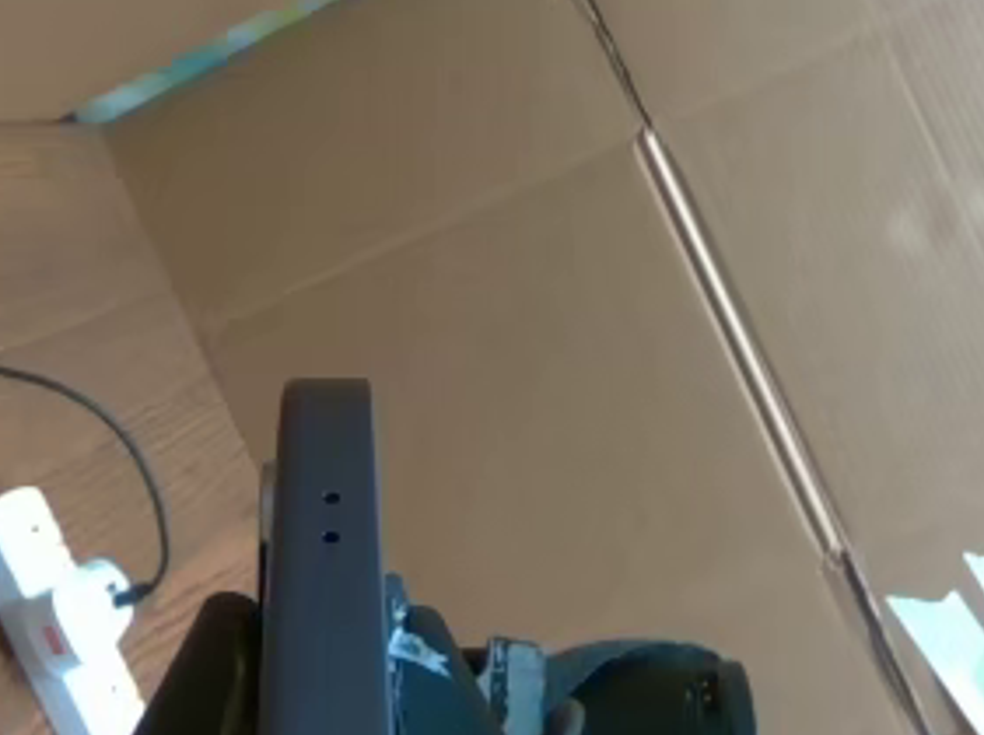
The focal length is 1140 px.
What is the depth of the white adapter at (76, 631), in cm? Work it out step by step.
True size ~ 6.9 cm
Endpoints: (18, 661), (124, 607)
Size in pixels = sqrt((124 - 18)**2 + (661 - 607)**2) = 119 px
Depth = focal length * true size / size in pixels = 1140 * 6.9 / 119 = 66.1 cm
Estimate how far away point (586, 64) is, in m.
0.941
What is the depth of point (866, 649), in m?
0.927
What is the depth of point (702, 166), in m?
0.925
